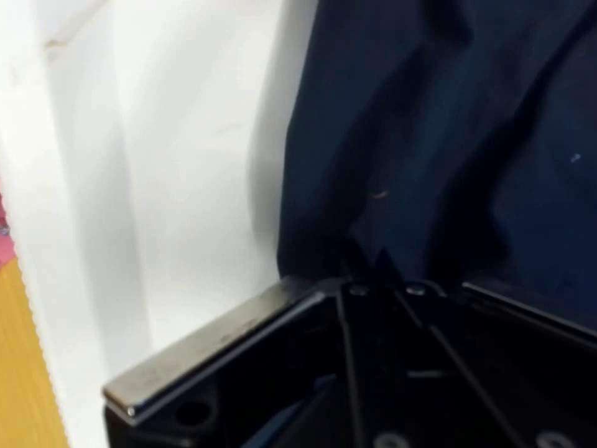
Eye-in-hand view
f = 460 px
### Under 72 millimetres from the camera, point (251, 93)?
no

### I need to know: is point (132, 134) over 380 millimetres from the camera?
no

### Between point (311, 199) and point (251, 93), how far is it?
44 millimetres

### Is point (340, 92) nearer than 200 millimetres to the camera or not?
yes

### What's the depth to point (54, 140)?
150 millimetres

### Point (311, 199) — depth?
156 millimetres

### Determine whether point (439, 107) is positioned at a distance of less than 360 millimetres from the camera.
yes

